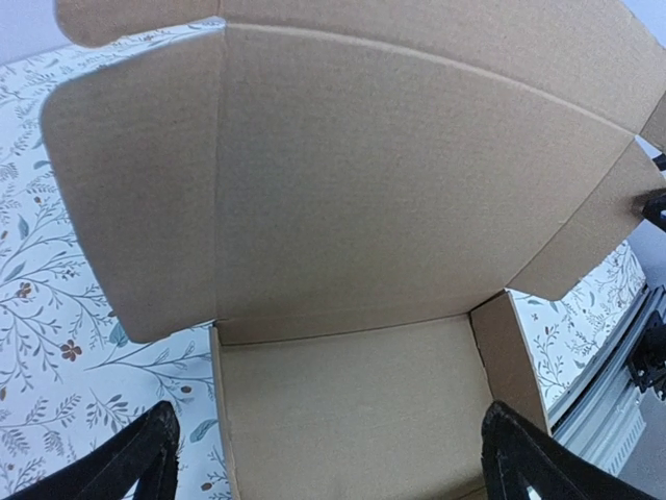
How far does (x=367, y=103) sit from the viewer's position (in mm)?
113

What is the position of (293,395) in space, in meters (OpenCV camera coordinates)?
(-0.029, 0.121, 0.267)

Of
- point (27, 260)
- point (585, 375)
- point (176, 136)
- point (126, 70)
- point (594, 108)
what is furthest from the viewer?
point (585, 375)

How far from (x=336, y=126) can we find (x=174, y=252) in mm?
88

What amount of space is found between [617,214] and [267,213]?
0.25m

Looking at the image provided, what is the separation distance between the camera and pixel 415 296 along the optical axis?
0.879 ft

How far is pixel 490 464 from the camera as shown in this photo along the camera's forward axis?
0.08 m

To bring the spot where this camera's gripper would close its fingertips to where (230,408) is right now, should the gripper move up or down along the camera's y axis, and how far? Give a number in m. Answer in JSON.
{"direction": "down", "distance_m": 0.074}

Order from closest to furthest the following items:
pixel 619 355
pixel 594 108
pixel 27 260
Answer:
pixel 594 108 < pixel 27 260 < pixel 619 355

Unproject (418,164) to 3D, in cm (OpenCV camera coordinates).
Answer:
(3.8, -3.4, 14.4)

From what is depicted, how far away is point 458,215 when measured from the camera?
0.603 feet

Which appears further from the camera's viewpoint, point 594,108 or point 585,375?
point 585,375

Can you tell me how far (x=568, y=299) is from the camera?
1.351 feet

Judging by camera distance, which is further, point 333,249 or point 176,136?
point 333,249

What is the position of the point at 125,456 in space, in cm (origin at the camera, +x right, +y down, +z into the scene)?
(-4.7, 4.9, 6.3)

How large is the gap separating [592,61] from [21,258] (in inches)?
17.00

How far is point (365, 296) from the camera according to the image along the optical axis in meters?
0.24

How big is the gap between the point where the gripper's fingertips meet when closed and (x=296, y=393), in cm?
19.0

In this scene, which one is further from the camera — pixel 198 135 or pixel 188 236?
pixel 188 236

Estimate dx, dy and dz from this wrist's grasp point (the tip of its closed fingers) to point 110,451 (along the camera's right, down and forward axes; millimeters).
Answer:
(-51, -5, -31)

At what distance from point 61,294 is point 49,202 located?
10.2 centimetres

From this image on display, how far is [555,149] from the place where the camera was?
15.3 centimetres

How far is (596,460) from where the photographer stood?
0.30 meters

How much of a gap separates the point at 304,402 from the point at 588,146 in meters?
0.27

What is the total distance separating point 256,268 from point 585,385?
0.44 m

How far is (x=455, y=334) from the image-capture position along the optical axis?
0.33 m

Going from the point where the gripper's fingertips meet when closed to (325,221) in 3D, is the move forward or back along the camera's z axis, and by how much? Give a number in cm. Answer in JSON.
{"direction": "forward", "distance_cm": 6.8}
